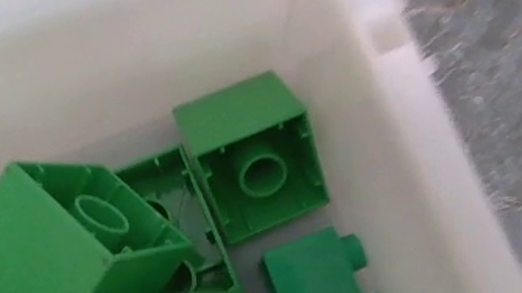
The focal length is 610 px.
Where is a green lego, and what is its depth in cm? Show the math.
Location: (248, 133)
Endpoints: (229, 87), (283, 222)
Size in pixels = √((283 - 229)² + (222 - 87)²) = 145 px
Real size ≈ 3.9 cm
Depth = focal length × real size / size in pixels = 610 × 3.9 / 145 = 16.4 cm
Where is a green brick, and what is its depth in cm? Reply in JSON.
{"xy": [64, 262], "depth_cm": 11.6}
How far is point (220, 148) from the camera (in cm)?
15.5
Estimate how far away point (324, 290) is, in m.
0.14
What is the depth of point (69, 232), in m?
0.12
